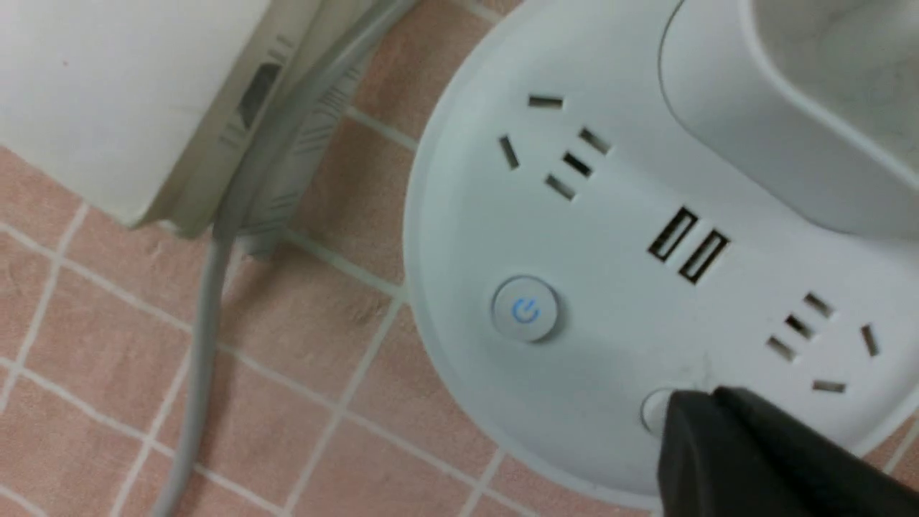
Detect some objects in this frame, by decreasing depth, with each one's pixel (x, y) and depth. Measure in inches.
gray cable: [279, 126], 7.0 in
white round device: [576, 256], 6.3 in

